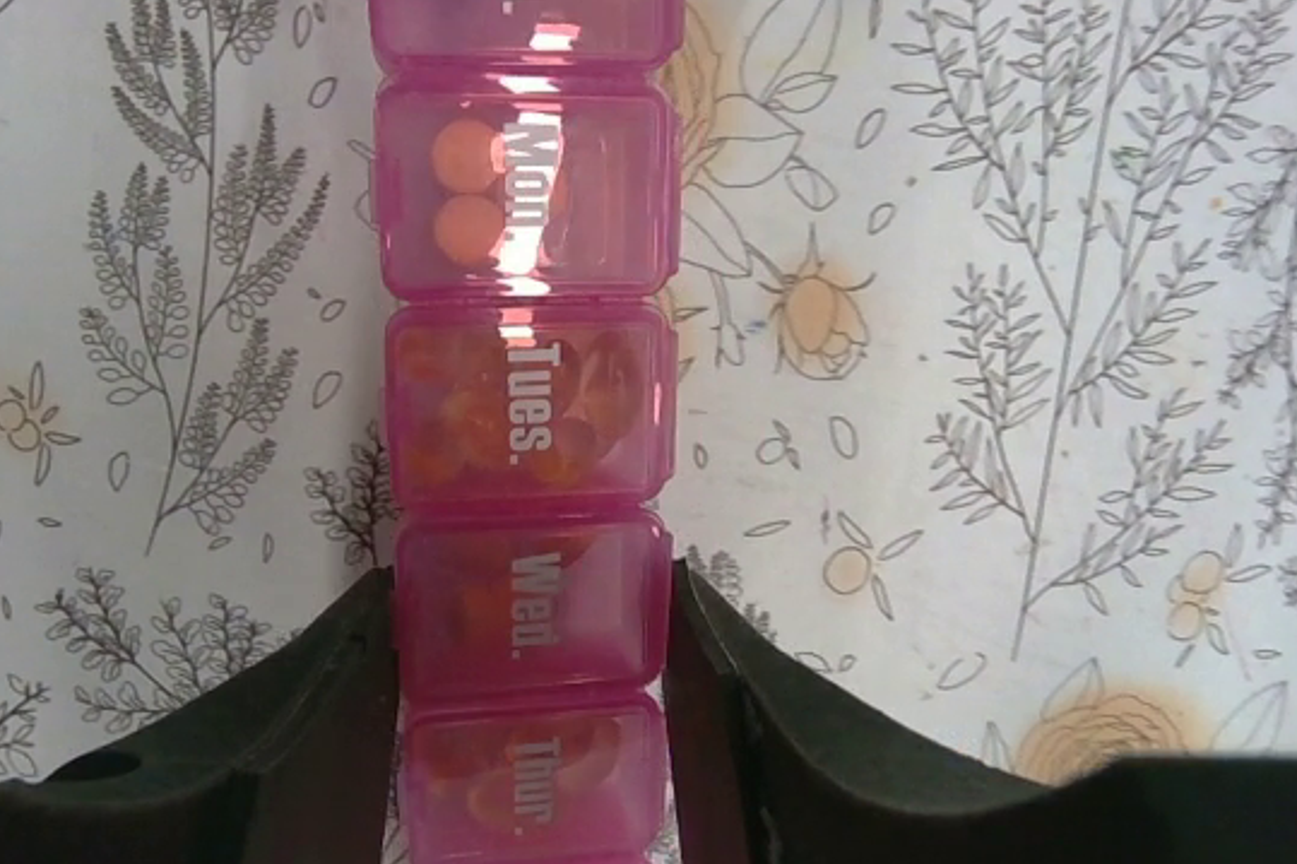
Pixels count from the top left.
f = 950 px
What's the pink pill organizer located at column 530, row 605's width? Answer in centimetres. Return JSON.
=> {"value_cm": 2.5}
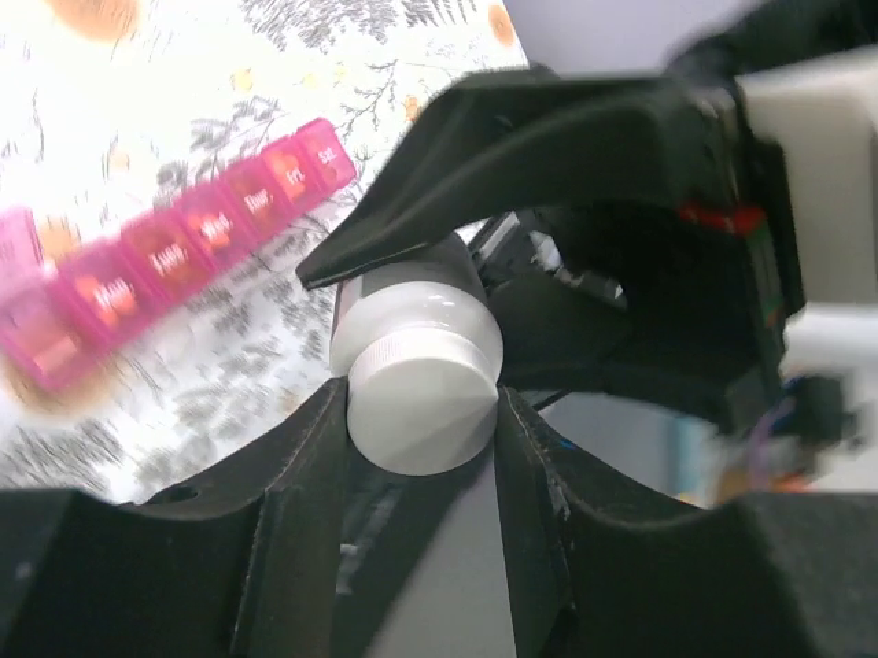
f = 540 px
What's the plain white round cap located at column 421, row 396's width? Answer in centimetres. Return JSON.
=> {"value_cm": 3.6}
